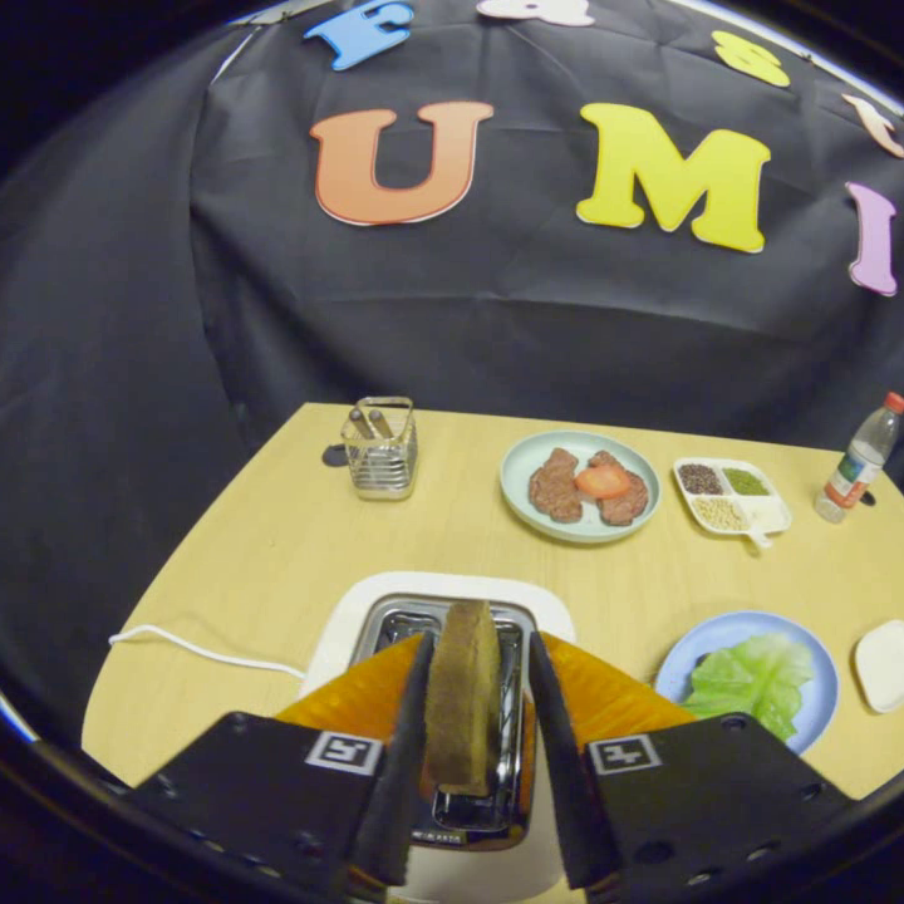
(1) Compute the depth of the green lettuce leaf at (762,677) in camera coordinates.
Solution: Roughly 9.4 inches.
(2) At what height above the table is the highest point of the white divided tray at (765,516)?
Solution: It reaches 0.9 inches.
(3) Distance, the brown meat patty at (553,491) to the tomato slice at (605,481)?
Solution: Straight line: 2.6 inches.
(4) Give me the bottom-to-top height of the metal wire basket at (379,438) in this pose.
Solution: It's 4.6 inches tall.
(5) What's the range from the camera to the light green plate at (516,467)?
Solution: Looks like 19.9 inches.
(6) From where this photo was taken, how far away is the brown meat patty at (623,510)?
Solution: Roughly 17.5 inches.
